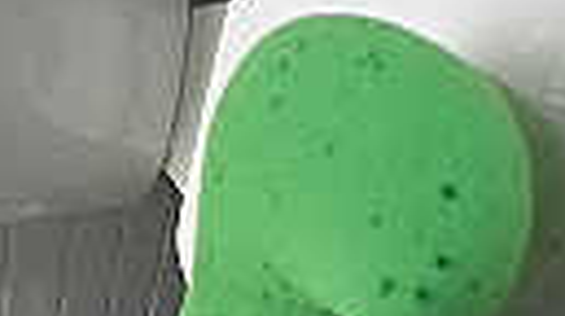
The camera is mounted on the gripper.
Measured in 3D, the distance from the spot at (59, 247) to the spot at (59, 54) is 37.0 cm.
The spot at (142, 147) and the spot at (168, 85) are 7.9 cm apart.
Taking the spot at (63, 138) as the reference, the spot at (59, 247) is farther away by 21.5 cm.
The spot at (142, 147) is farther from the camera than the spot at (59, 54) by 7.7 cm.
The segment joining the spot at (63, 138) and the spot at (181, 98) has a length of 13.1 cm.
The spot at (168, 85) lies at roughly 44.8 cm from the camera.
